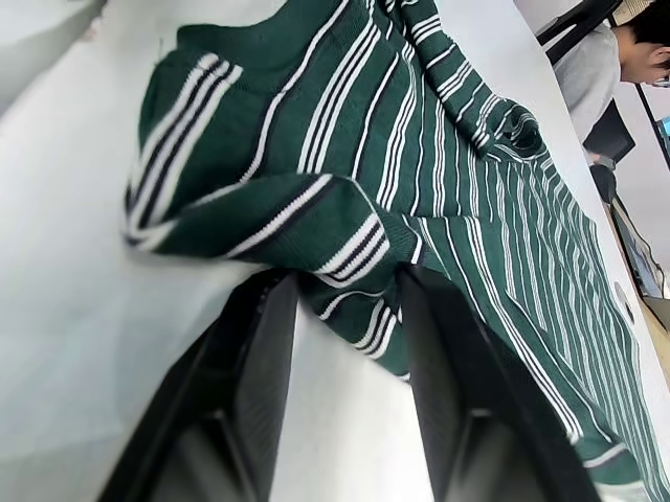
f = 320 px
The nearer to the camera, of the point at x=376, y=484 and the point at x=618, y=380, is the point at x=376, y=484.
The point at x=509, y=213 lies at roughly 25 centimetres from the camera.
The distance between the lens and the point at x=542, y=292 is 24 centimetres.
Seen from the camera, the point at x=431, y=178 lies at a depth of 18 centimetres.
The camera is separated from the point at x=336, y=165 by 12 centimetres.
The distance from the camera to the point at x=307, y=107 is 12 centimetres.
